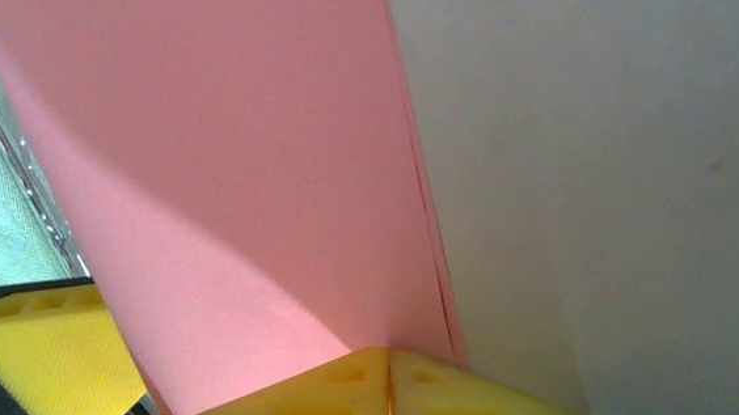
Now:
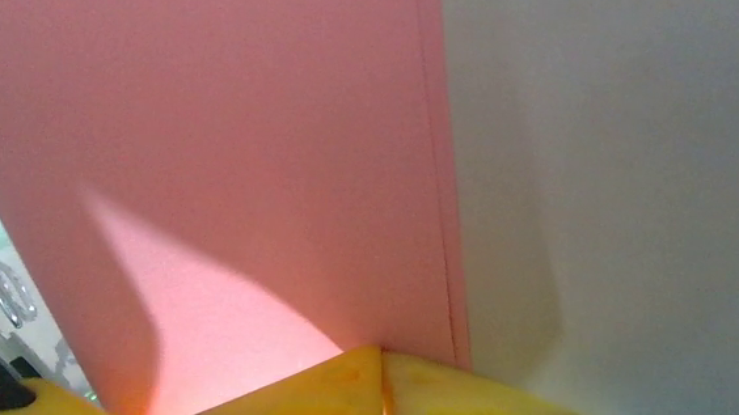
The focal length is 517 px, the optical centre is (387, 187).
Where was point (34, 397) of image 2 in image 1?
moved
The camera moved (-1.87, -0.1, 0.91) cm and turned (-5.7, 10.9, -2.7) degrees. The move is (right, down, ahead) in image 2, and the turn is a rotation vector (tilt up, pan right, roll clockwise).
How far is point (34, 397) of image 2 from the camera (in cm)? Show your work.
Same point in image 1: it moved, so can't triangulate
Depth ≈ 8.8 cm
